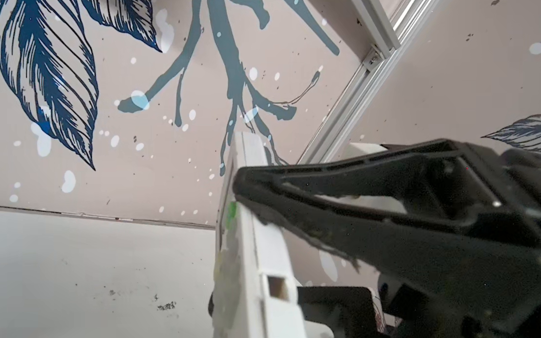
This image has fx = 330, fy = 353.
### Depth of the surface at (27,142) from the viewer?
0.327 metres

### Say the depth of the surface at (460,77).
0.629 metres

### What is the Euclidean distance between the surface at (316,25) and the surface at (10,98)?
0.444 metres

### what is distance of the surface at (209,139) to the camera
0.528 metres

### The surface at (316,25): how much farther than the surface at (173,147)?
0.082 metres

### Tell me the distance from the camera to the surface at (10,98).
0.300 metres

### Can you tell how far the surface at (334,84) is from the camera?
0.673 metres

